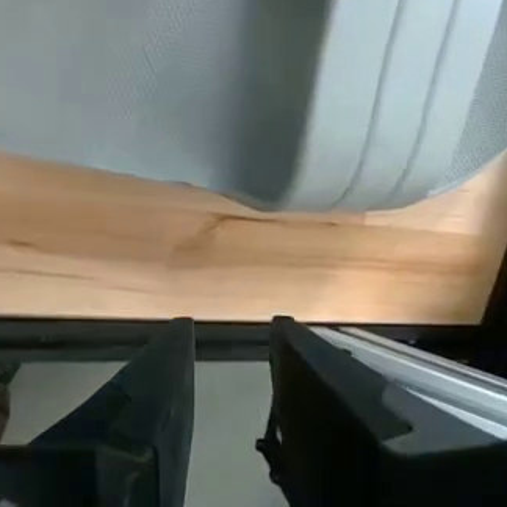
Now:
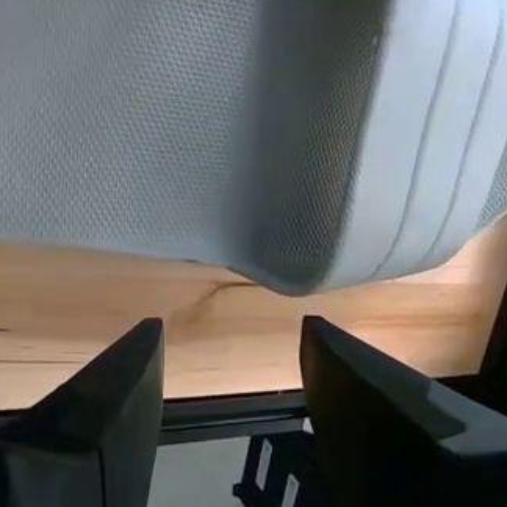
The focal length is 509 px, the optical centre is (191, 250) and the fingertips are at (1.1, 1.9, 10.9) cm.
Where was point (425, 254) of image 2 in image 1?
[394, 186]
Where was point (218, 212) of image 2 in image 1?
[206, 139]
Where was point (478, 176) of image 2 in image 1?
[447, 111]
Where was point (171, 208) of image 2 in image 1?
[165, 133]
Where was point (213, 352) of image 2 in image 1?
[217, 280]
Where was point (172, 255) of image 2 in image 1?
[168, 178]
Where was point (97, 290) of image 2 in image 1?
[112, 214]
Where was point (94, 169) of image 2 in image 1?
[102, 99]
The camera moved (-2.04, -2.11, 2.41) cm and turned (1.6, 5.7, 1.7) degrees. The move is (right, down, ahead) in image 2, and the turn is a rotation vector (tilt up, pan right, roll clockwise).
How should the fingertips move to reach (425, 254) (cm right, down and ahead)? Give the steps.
Same point in image 1: (394, 186)
Lens distortion: small
With the camera's turn undone = (394, 186) rotated by (-1.6, -5.7, -1.7) degrees = (335, 197)
Parallax in x = 335 − 425 = -90 px
Pixels from centre = 335 − 191 = 144 px
Depth = (focal length × move right − pixels from centre × move ahead) / parallax = (509 × (-2.04) − 144 × 2.41) / (-90) = (-1038.36 − 347.04) / (-90) = -1385.4 / (-90) = 15.4 cm
Right of the camera = (x − centre x) × depth / focal length = (425 − 191) × 15.4 / 509 = 7.1 cm
Down from the camera = (y − centre y) × depth / focal length = (254 − 250) × 15.4 / 509 = 0.1 cm
From the fingertips = (right, down, depth) − fingertips = (7.1, 0.1, 15.4) − (1.1, 1.9, 10.9) = (6.0, -1.8, 4.5) cm
If I closed now, would that point be between the fingertips? no
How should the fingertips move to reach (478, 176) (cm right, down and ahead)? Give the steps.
Same point in image 1: (447, 111)
Lens distortion: small
With the camera's turn undone = (447, 111) rotated by (-1.6, -5.7, -1.7) degrees = (381, 125)
Parallax in x = 381 − 478 = -97 px
Pixels from centre = 381 − 191 = 190 px
Depth = (focal length × move right − pixels from centre × move ahead) / parallax = (509 × (-2.04) − 190 × 2.41) / (-97) = (-1038.36 − 457.9) / (-97) = -1496.26 / (-97) = 15.4 cm
Right of the camera = (x − centre x) × depth / focal length = (478 − 191) × 15.4 / 509 = 8.7 cm
Down from the camera = (y − centre y) × depth / focal length = (176 − 250) × 15.4 / 509 = -2.2 cm
From the fingertips = (right, down, depth) − fingertips = (8.7, -2.2, 15.4) − (1.1, 1.9, 10.9) = (7.6, -4.1, 4.5) cm
If I closed now, would that point be between the fingertips? no
